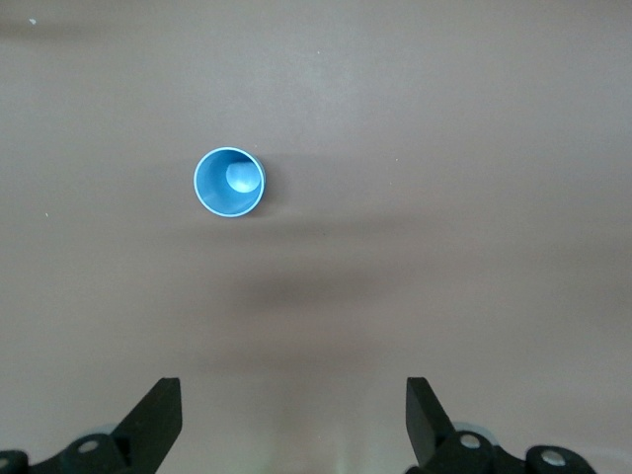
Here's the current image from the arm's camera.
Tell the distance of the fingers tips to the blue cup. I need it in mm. 416
